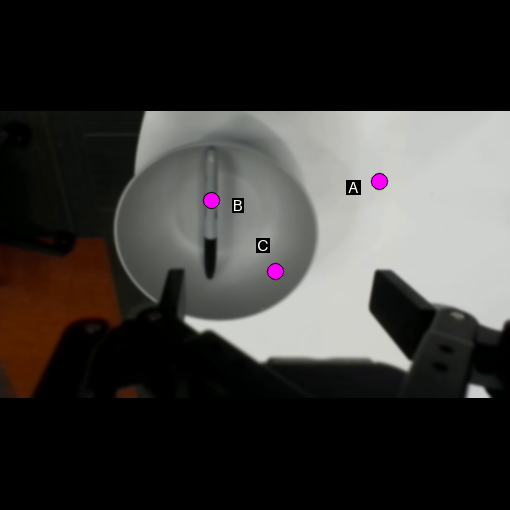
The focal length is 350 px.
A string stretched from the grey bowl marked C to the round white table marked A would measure 13 cm.
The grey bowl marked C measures 17 cm across.
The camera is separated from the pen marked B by 32 cm.
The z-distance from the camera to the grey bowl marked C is 34 cm.
